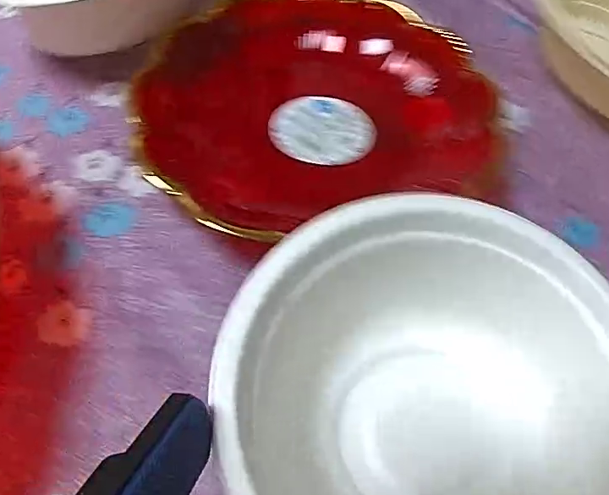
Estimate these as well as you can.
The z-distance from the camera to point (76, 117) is twenty-three centimetres.
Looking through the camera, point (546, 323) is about fourteen centimetres away.
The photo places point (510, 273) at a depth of fifteen centimetres.
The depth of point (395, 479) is thirteen centimetres.
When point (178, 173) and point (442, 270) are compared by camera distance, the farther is point (178, 173).
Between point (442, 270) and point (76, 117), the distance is nineteen centimetres.
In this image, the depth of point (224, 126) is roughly twenty-three centimetres.
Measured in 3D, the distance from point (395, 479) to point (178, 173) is thirteen centimetres.
